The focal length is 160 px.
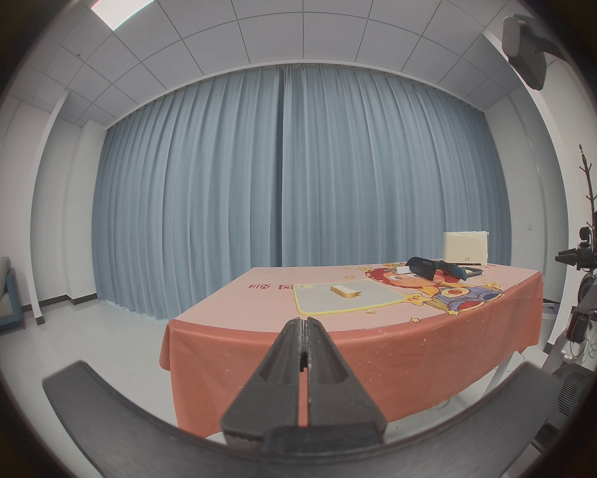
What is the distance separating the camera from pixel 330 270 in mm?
694

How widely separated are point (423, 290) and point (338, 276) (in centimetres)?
29.6

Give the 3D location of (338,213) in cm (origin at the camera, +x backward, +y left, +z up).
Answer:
(-128.4, -32.8, 20.7)

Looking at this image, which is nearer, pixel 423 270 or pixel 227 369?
pixel 227 369

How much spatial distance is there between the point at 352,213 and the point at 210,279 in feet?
4.441

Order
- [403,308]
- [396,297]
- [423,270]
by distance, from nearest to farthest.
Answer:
[403,308]
[396,297]
[423,270]

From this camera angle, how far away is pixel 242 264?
52.04 inches

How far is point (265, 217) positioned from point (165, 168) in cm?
124.9

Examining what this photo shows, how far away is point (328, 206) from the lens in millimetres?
1296

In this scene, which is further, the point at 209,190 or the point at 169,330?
the point at 209,190

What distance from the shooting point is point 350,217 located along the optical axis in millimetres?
1281

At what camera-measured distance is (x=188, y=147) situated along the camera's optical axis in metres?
1.309

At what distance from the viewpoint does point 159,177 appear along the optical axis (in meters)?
1.318

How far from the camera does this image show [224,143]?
1.306 metres

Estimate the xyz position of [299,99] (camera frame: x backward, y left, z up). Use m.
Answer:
(-1.276, -0.015, 1.359)

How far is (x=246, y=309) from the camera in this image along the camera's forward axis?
317 millimetres

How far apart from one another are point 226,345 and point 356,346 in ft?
0.643
